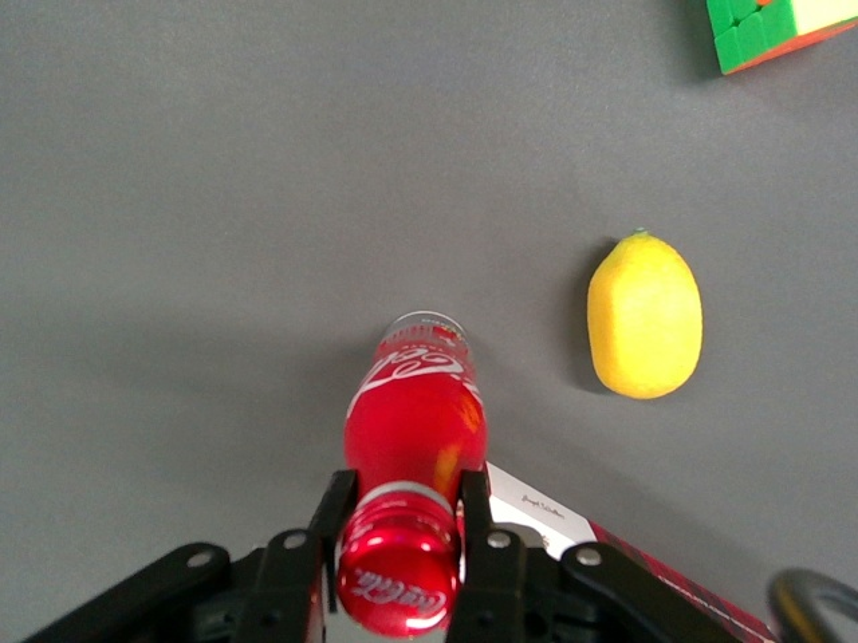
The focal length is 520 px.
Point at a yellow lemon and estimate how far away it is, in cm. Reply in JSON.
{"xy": [645, 316], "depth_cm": 24.1}
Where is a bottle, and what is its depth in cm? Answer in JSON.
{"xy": [413, 402], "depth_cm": 16.7}
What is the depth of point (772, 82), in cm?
26.4
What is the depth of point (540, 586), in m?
0.099
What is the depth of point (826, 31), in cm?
22.2
